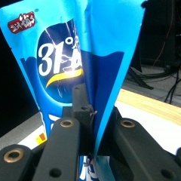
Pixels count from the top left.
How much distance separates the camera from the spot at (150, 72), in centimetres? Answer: 169.7 centimetres
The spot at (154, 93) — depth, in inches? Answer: 59.6 inches
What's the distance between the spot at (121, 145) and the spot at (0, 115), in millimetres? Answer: 1272 millimetres
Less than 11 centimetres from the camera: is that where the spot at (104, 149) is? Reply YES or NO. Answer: YES
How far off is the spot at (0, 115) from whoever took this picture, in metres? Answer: 1.133 metres
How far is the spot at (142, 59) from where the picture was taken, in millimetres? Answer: 1722 millimetres
